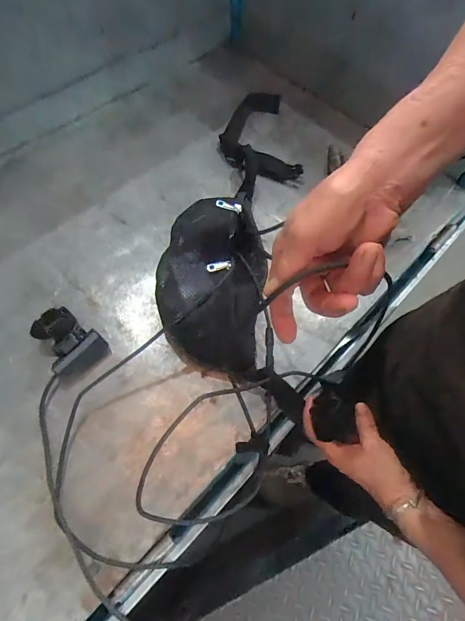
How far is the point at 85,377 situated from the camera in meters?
0.469

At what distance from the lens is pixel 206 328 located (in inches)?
17.77

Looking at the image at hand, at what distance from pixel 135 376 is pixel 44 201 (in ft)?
1.064

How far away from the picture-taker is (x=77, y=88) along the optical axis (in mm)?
669

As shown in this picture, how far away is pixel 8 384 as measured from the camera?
46.6cm

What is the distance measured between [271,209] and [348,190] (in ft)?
1.283

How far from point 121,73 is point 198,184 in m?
0.301

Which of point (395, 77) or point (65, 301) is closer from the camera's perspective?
point (65, 301)

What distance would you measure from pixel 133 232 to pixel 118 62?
1.234 feet

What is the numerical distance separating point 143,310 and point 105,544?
0.282 m

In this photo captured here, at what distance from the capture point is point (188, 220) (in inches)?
20.91

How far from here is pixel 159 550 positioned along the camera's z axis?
0.384 meters

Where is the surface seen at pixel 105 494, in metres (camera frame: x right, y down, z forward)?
(-0.146, 0.211, 0.412)

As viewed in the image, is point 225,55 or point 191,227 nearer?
point 191,227

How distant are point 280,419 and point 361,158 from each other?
1.065ft

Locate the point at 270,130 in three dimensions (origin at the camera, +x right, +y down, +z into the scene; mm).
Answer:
(74, -352, 702)

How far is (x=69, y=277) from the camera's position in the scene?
1.741ft

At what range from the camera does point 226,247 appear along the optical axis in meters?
0.501

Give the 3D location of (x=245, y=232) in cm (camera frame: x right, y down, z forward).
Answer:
(1.8, -10.8, 49.5)

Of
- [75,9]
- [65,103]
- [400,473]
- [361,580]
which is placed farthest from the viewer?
[361,580]

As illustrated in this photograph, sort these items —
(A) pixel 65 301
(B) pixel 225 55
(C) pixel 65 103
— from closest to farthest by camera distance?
(A) pixel 65 301, (C) pixel 65 103, (B) pixel 225 55

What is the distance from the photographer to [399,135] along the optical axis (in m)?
0.245

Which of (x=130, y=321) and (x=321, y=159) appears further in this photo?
(x=321, y=159)
